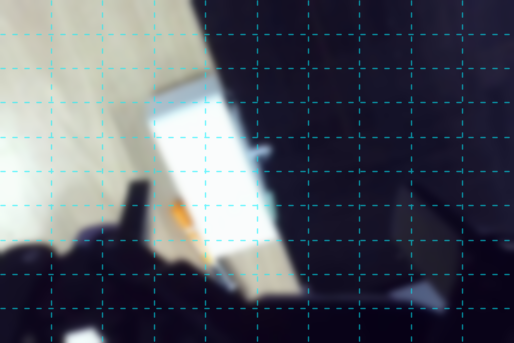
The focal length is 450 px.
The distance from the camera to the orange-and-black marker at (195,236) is 0.505 m.
